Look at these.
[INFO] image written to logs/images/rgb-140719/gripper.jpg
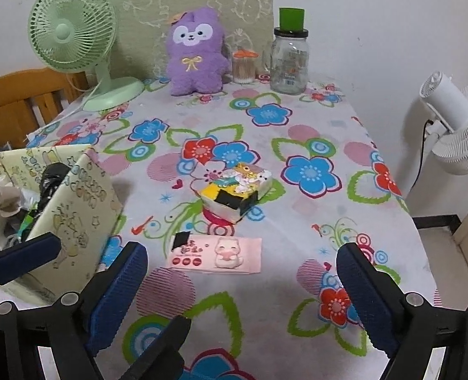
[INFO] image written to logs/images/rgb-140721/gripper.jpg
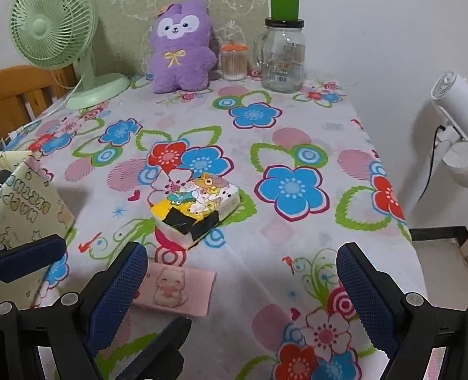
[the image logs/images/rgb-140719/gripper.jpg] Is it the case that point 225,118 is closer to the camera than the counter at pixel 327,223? nope
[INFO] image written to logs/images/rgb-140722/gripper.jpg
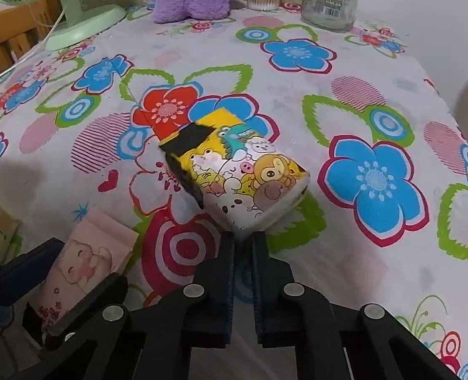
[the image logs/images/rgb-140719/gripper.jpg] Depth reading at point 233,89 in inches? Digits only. 21.8
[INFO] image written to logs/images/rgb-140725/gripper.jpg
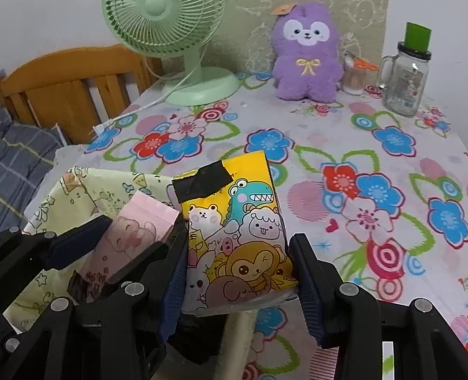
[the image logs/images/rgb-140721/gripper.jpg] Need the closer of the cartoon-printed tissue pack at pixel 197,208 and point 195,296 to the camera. point 195,296
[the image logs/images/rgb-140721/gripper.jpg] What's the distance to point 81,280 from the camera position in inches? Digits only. 7.9
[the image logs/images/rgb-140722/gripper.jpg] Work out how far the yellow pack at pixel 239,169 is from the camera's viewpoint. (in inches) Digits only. 5.0
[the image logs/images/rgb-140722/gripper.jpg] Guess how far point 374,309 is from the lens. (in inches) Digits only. 2.7
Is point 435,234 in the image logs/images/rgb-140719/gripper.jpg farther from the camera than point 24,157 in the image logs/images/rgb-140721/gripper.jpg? yep
